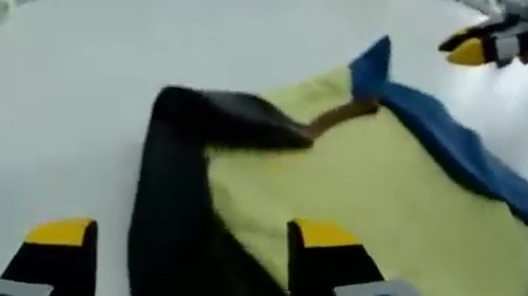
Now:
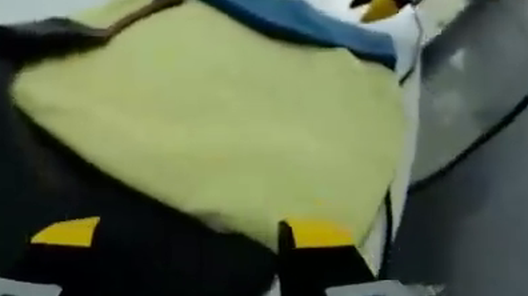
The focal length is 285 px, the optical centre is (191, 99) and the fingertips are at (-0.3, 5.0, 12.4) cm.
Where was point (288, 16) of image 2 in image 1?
[461, 148]
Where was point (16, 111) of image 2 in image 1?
[213, 215]
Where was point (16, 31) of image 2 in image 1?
[218, 106]
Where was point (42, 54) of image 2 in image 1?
[237, 138]
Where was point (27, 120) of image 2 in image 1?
[221, 230]
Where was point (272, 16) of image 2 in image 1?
[451, 147]
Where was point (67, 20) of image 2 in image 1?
[267, 103]
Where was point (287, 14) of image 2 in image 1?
[460, 144]
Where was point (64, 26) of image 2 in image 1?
[267, 112]
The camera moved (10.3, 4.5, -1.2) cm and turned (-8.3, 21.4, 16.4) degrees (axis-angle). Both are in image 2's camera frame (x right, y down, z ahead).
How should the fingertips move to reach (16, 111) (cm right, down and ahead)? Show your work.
In image 1: (213, 215)
Lens distortion: too large to triangulate
Depth by eye ≈ 20.5 cm
Right of the camera ≈ -14.6 cm
Down from the camera ≈ 1.0 cm
From the fingertips = (right, down, depth) − fingertips = (-14.6, 1.0, 20.5) − (-0.3, 5.0, 12.4) = (-14.3, -4.0, 8.1) cm
Between the fingers? no
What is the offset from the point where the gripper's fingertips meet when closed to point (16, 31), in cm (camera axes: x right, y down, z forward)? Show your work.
In image 1: (218, 106)
Lens distortion: too large to triangulate
Depth by eye ≈ 23.4 cm
Right of the camera ≈ -17.0 cm
Down from the camera ≈ -6.6 cm
From the fingertips = (right, down, depth) − fingertips = (-17.0, -6.6, 23.4) − (-0.3, 5.0, 12.4) = (-16.7, -11.6, 11.0) cm
Between the fingers? no
